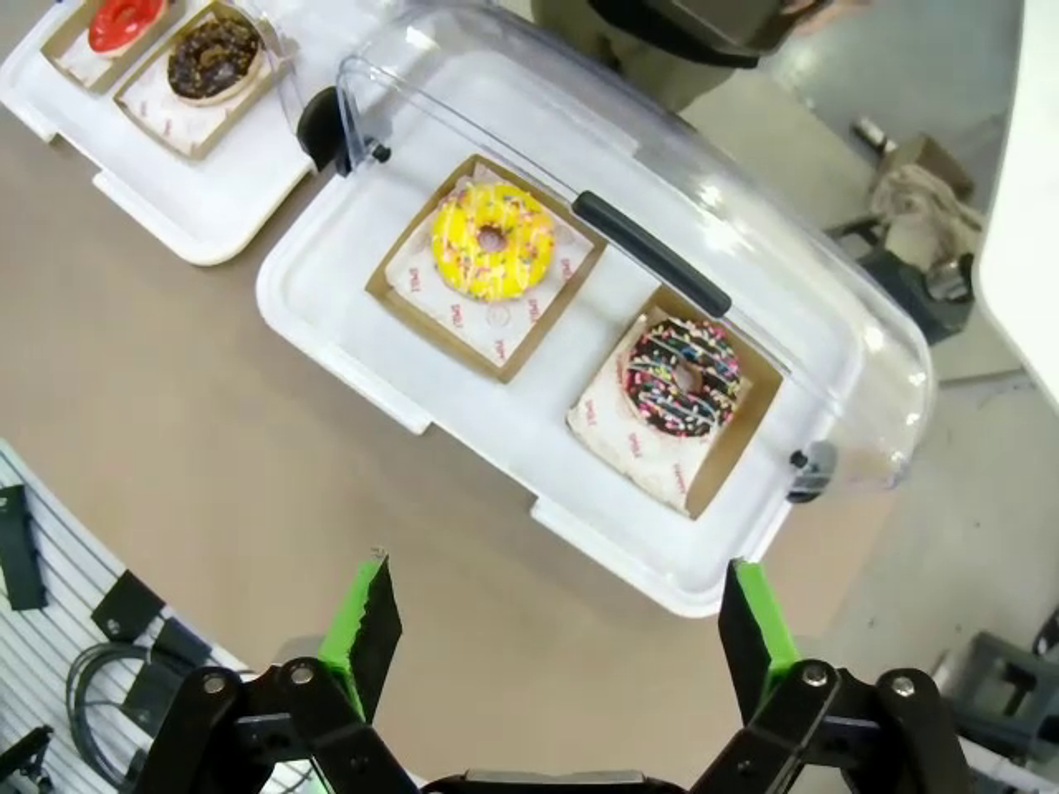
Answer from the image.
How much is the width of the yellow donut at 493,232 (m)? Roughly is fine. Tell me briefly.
The yellow donut at 493,232 is approximately 0.09 metres in width.
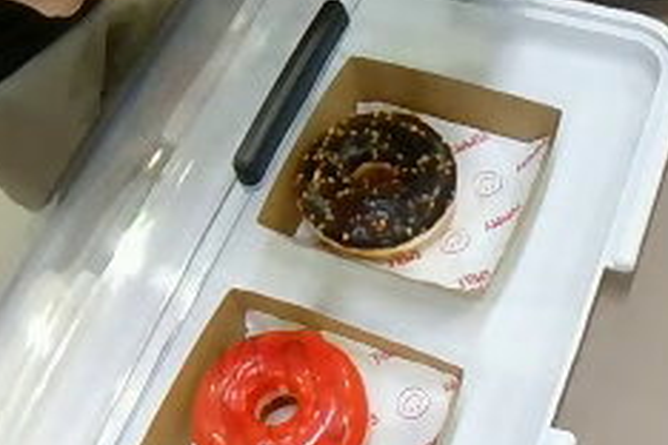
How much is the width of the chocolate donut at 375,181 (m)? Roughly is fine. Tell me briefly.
The chocolate donut at 375,181 is approximately 0.09 metres in width.
